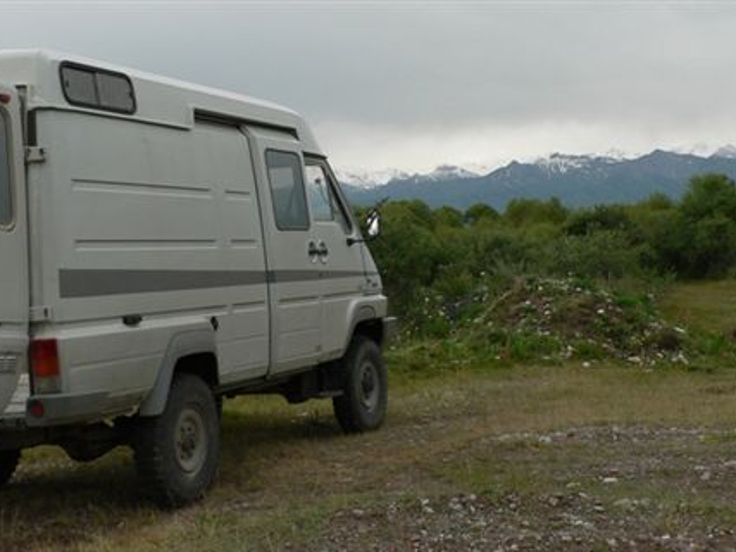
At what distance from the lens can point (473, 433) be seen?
1014 cm

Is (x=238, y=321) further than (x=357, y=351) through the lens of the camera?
No

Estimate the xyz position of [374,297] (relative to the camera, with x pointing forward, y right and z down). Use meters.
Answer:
(10.85, 0.07, 0.21)

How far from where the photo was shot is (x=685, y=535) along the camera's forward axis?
5.95 m

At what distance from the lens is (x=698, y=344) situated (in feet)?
58.8

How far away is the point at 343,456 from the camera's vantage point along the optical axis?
9.33 m

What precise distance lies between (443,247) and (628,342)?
33.0ft

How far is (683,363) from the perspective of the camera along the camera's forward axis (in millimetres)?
17060

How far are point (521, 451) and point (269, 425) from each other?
3.55 metres

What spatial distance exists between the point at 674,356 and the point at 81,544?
506 inches

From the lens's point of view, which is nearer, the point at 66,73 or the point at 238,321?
the point at 66,73

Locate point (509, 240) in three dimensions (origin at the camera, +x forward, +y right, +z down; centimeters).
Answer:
(3482, 448, -112)

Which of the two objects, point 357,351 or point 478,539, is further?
point 357,351

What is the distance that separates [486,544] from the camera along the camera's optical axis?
5.89m

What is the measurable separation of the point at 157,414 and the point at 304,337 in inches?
89.7

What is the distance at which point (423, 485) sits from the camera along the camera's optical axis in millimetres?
7582

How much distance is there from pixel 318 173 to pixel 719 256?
34.6 m

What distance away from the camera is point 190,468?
25.0 ft

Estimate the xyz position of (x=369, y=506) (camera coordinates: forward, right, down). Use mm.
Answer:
(6801, 10, 1438)

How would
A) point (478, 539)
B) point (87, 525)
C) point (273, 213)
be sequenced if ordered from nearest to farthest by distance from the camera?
point (478, 539) → point (87, 525) → point (273, 213)

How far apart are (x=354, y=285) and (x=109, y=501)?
3.43 metres

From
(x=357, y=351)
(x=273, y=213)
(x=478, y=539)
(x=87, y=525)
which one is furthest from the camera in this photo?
(x=357, y=351)

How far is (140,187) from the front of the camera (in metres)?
7.20
